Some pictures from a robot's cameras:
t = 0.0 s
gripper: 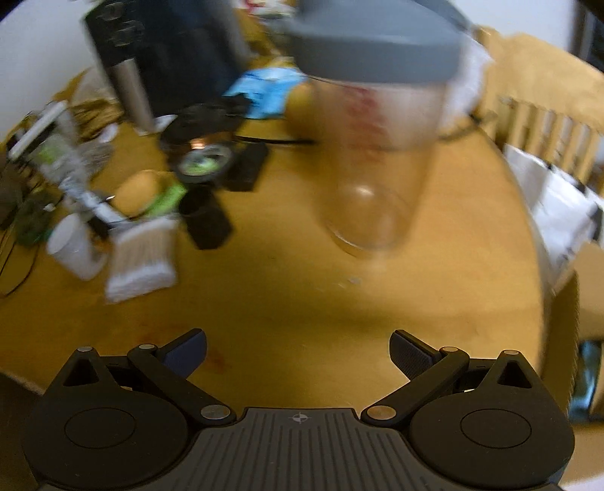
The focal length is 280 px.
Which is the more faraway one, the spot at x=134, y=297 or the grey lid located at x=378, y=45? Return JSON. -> {"answer": "spot at x=134, y=297"}
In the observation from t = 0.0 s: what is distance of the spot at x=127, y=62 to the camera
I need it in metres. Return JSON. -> {"answer_m": 0.272}
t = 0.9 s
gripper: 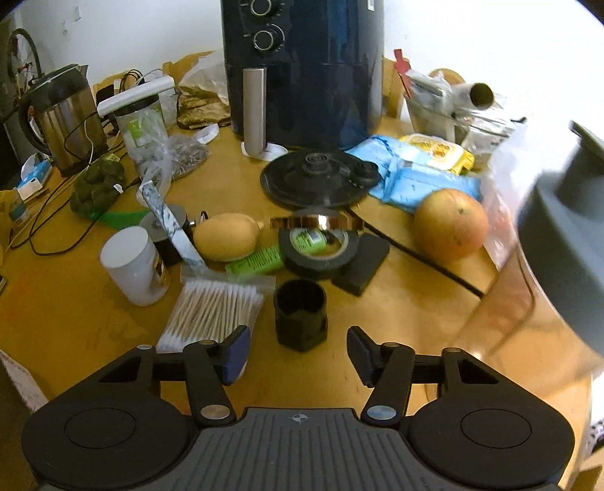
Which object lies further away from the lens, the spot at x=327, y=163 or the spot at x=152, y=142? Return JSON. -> {"answer": "spot at x=152, y=142"}
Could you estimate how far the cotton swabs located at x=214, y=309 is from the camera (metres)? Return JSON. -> {"answer_m": 0.220}
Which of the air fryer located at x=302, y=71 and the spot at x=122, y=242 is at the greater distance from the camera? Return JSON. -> {"answer": "air fryer located at x=302, y=71"}
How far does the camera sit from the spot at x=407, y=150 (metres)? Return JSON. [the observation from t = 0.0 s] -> {"answer_m": 0.135}
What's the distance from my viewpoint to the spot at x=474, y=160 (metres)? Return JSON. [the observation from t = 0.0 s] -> {"answer_m": 0.272}
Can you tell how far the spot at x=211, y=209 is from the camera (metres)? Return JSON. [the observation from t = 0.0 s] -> {"answer_m": 0.223}
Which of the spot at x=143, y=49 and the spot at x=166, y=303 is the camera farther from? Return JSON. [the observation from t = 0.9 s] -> {"answer": "spot at x=143, y=49"}
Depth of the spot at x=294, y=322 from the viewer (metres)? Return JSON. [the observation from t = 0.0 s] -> {"answer_m": 0.206}
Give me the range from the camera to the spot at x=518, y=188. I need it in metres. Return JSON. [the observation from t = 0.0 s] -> {"answer_m": 0.246}
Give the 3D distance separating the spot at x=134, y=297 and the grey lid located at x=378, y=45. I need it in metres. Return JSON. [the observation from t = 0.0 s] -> {"answer_m": 0.270}
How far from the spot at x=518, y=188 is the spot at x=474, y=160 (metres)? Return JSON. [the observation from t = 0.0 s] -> {"answer_m": 0.063}
